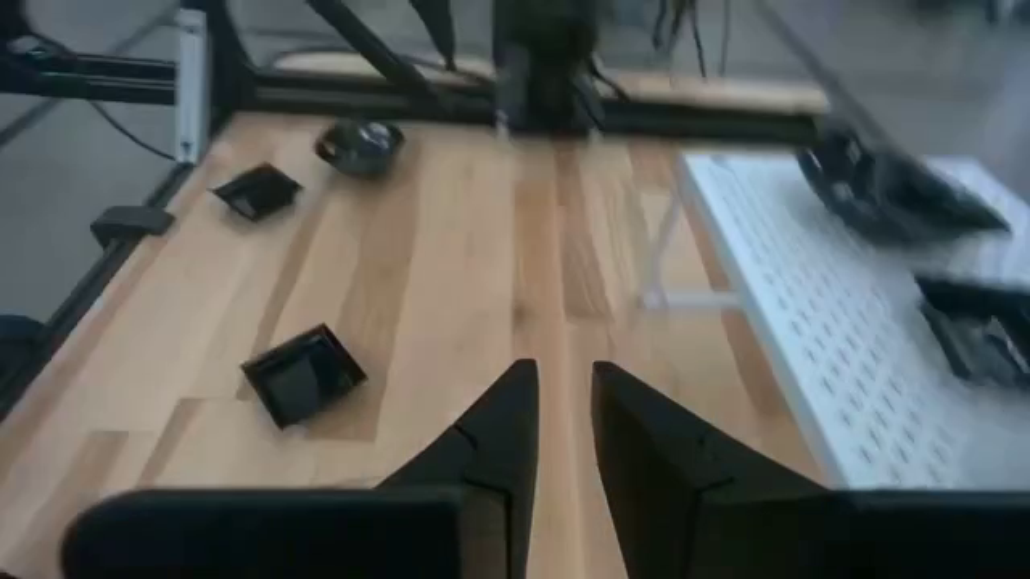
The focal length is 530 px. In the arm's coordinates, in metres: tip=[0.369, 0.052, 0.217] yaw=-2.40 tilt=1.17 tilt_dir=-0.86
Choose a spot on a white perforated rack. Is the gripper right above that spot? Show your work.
White perforated rack: at (906, 428)
Where the gripper would land: below the picture
Offset right in the picture: about 0.160 m
Offset up in the picture: about 0.052 m
Picture right, in the arm's axes = (cos(yaw), sin(yaw)) = (cos(-2.40), sin(-2.40)) = (-0.737, -0.675)
Picture up, in the arm's axes = (-sin(yaw), cos(yaw)) = (0.675, -0.737)
Move = offset right * picture right + offset up * picture up = 0.160 * (-0.737, -0.675) + 0.052 * (0.675, -0.737) = (-0.083, -0.146) m
New position = tip + move = (0.369, 0.052) + (-0.083, -0.146) = (0.286, -0.094) m
Length of the move = sqrt((-0.083)^2 + (-0.146)^2) = 0.168 m
Lined up (within 0.02 m)? 0.168 >= 0.02, so no
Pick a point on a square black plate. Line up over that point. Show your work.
Square black plate: at (306, 372)
Where the gripper would land: below the picture
Offset right in the picture: about -0.140 m
Offset up in the picture: about 0.158 m
Picture right, in the arm's axes = (cos(yaw), sin(yaw)) = (cos(-2.40), sin(-2.40)) = (-0.737, -0.675)
Picture up, in the arm's axes = (-sin(yaw), cos(yaw)) = (0.675, -0.737)
Move = offset right * picture right + offset up * picture up = -0.140 * (-0.737, -0.675) + 0.158 * (0.675, -0.737) = (0.210, -0.022) m
New position = tip + move = (0.369, 0.052) + (0.210, -0.022) = (0.579, 0.030) m
Length of the move = sqrt(0.210^2 + (-0.022)^2) = 0.211 m
Lined up to begin with (within 0.02 m)? 0.211 >= 0.02, so no
